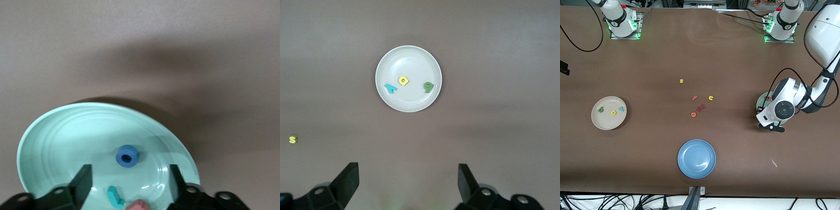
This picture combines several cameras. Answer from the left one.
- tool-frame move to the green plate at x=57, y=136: Left 82 millimetres, up 28 millimetres, forward 24 millimetres.
